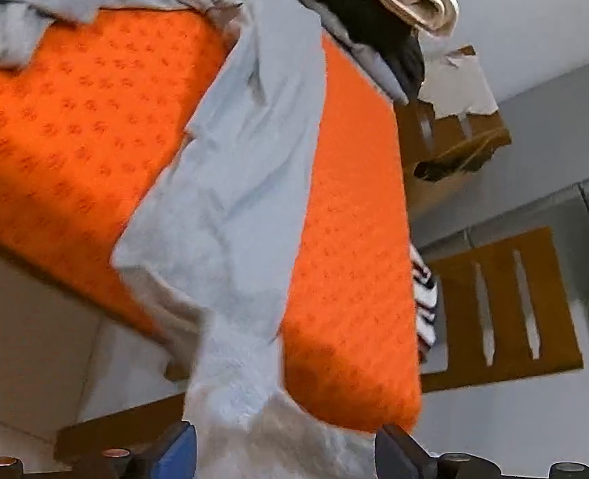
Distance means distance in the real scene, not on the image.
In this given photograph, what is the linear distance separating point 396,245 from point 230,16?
0.35 meters

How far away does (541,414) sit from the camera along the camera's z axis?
5.333 ft

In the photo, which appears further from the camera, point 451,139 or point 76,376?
point 451,139

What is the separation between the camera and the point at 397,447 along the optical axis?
0.11m

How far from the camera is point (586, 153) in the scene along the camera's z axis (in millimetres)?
1353

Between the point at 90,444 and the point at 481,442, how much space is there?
1439 millimetres

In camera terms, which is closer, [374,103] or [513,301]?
[374,103]

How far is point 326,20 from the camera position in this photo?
77.2 centimetres

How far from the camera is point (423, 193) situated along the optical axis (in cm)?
125.8

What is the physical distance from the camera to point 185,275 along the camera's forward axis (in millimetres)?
347

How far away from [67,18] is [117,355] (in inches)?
38.34

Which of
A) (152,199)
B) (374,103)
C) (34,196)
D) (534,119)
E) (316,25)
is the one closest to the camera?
(34,196)

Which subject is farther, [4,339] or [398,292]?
[4,339]

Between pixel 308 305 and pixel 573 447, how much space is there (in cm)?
153.9

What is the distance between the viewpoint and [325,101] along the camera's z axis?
25.65 inches

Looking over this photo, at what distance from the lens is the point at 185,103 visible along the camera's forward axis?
16.36 inches

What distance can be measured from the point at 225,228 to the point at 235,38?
0.753ft

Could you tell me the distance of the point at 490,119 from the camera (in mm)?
1334

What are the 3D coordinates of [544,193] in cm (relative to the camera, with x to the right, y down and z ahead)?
(73.3, -15.3, 139.2)

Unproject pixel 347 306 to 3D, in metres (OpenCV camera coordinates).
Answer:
(0.052, 0.064, 0.496)

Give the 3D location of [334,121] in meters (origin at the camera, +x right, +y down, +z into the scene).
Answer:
(0.050, -0.151, 0.647)

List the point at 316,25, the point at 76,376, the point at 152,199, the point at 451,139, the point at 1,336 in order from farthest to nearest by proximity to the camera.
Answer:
the point at 451,139, the point at 76,376, the point at 1,336, the point at 316,25, the point at 152,199

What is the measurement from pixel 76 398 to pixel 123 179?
875mm
